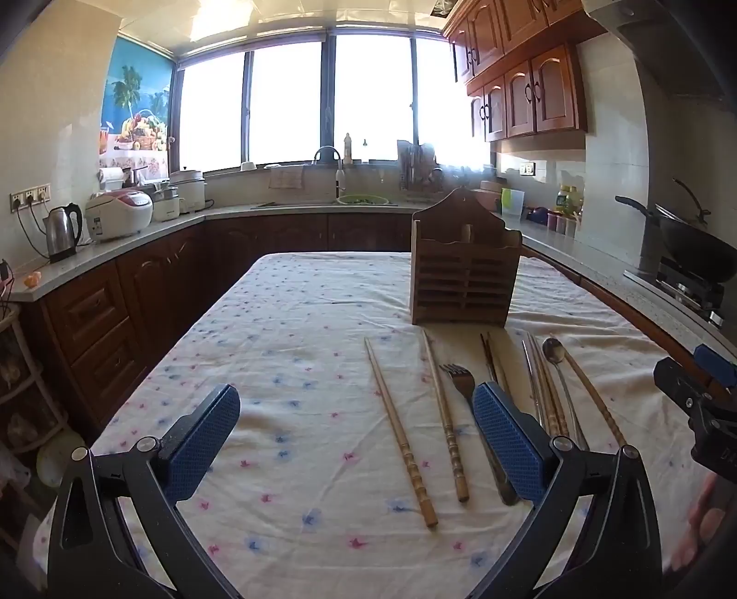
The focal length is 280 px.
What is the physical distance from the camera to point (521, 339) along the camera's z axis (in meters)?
0.33

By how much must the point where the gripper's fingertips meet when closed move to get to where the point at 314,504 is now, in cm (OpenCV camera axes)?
(-2.6, 9.5, 1.8)

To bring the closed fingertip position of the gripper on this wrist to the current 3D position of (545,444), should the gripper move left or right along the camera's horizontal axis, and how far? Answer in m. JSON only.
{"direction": "right", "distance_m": 0.053}

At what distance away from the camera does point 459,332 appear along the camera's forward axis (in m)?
0.36

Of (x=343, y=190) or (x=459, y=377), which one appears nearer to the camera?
(x=459, y=377)

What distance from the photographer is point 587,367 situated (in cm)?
24.7

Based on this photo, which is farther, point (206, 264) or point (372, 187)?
point (372, 187)

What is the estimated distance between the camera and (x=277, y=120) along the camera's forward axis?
1.84 m

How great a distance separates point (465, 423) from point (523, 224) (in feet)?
4.22

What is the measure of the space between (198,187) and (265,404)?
188.7 cm

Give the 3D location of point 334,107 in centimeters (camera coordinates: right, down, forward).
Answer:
(-15.3, -148.2, 179.0)

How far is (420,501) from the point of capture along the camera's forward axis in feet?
0.48

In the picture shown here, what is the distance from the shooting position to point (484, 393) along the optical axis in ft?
0.32

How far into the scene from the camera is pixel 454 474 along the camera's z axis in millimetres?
163

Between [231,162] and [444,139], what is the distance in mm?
1687

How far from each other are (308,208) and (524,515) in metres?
1.45

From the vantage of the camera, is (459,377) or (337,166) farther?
(337,166)

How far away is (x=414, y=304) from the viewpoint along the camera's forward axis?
371 mm

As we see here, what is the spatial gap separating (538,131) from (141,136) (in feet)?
8.12

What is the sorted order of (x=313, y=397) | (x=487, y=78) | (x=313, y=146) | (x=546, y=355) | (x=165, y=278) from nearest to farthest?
(x=313, y=397) < (x=546, y=355) < (x=165, y=278) < (x=487, y=78) < (x=313, y=146)

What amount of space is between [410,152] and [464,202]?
1.51 meters

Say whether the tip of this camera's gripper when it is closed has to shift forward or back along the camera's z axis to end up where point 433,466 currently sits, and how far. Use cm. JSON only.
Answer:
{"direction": "forward", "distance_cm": 4.2}

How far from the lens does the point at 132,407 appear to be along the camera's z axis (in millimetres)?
220

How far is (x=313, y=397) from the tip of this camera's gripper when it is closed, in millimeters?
140

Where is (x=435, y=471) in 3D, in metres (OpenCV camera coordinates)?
(0.057, 0.118, 0.169)

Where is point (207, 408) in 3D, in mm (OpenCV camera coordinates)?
(-49, 35, 82)

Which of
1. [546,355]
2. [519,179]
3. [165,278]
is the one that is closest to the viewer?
[546,355]
